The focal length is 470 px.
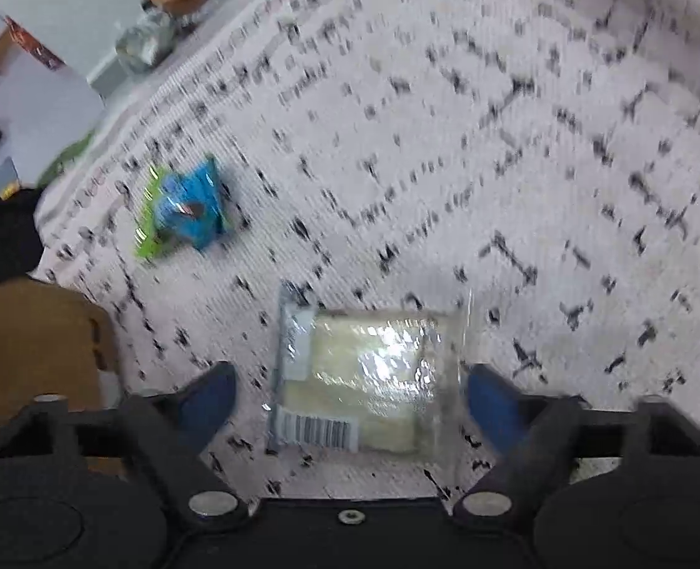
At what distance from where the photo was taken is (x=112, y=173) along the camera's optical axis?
264 millimetres

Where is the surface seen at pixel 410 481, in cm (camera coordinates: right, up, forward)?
(2.3, -7.6, 16.8)

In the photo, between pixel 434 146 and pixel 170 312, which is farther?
pixel 170 312

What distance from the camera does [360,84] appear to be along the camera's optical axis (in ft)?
0.686

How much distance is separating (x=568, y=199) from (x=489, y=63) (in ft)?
0.242

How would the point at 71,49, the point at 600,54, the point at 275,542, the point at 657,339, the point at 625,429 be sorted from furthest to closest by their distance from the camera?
the point at 71,49, the point at 600,54, the point at 657,339, the point at 625,429, the point at 275,542

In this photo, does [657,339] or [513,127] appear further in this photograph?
[513,127]

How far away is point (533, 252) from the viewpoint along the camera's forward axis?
0.163m

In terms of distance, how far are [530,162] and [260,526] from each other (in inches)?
6.45

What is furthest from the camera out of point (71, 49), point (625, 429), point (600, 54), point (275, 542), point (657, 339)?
point (71, 49)

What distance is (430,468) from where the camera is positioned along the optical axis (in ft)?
0.547

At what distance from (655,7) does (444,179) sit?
12.4cm

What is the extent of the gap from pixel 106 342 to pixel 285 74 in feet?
0.571

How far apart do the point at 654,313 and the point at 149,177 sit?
0.846 ft

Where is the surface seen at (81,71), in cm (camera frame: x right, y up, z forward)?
(-71.6, 55.2, 99.4)

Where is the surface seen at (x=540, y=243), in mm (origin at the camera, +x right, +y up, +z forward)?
(71, 15, 163)

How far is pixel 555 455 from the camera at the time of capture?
0.069 metres

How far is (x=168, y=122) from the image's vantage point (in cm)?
25.0

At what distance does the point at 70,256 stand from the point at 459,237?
24.1 cm

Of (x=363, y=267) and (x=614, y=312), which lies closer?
(x=614, y=312)

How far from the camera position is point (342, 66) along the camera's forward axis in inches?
8.45

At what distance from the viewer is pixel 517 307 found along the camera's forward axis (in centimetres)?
16.2

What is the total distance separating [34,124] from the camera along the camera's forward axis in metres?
1.202
